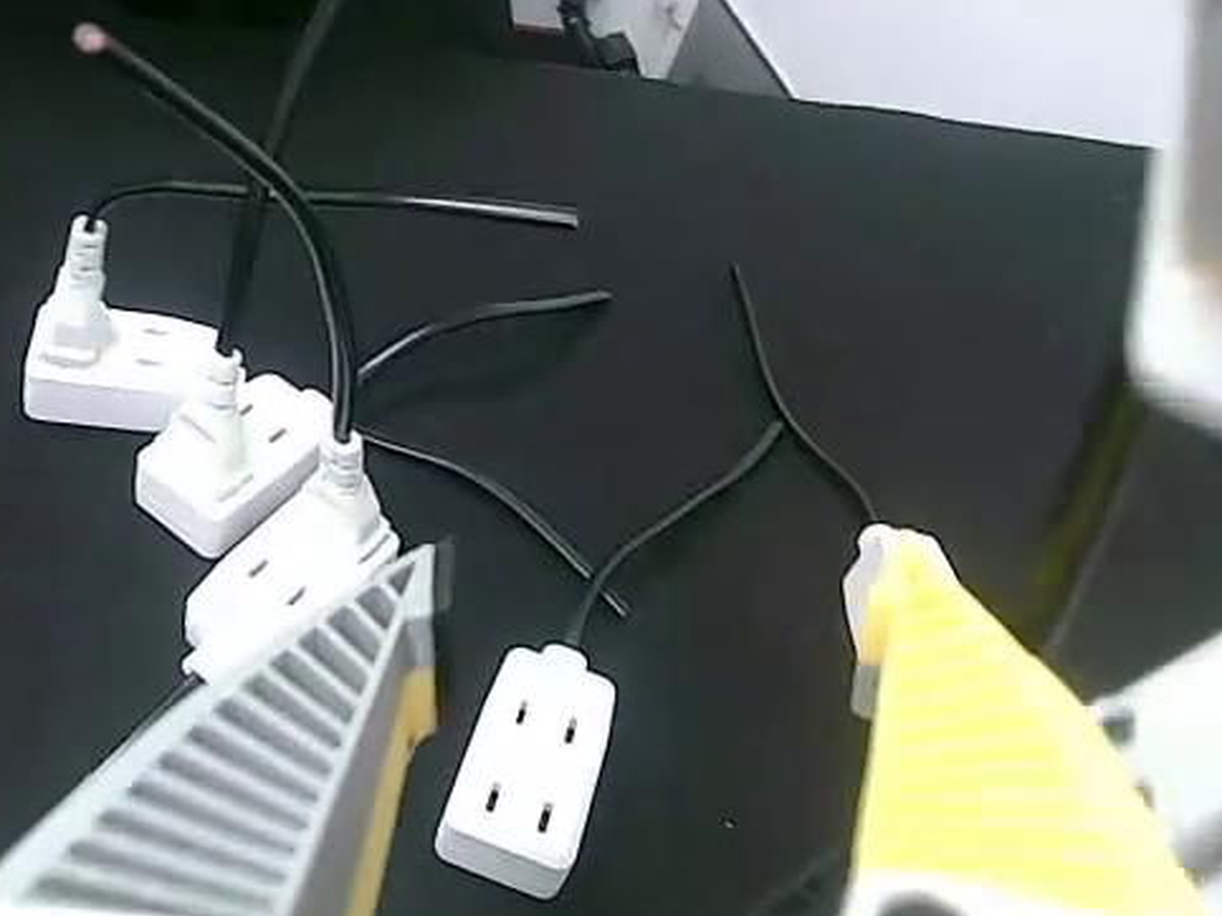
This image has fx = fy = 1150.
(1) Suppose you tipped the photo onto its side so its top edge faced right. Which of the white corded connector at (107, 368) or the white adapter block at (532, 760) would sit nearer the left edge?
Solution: the white adapter block
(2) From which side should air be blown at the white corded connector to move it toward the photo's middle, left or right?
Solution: left
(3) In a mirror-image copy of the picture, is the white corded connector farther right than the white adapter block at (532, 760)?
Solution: yes
